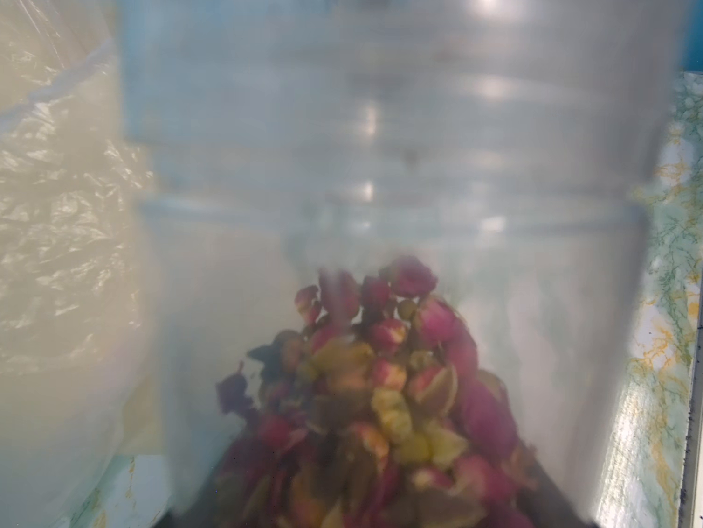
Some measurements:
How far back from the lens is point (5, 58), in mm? 220 millimeters
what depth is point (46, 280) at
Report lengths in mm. 112 millimeters
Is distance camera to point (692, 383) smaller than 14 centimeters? nope
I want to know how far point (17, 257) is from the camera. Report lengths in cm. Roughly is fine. 11 centimeters
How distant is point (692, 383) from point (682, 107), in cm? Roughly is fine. 38 centimeters
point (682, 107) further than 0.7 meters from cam nope
